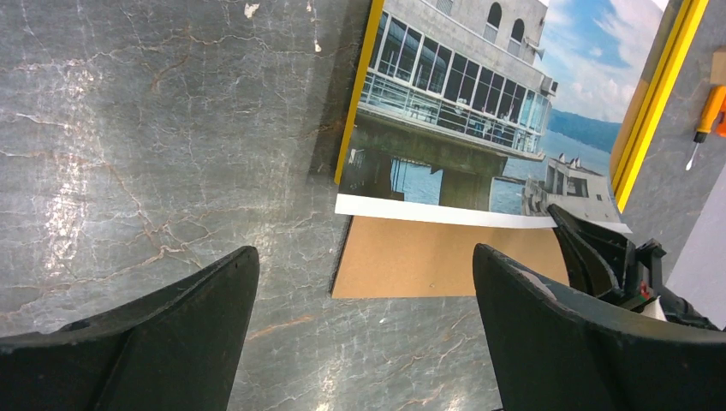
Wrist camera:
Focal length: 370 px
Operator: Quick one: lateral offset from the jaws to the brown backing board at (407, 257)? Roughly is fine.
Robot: Right by 4 centimeters
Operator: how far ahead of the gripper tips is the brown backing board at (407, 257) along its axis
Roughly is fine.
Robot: 11 centimeters
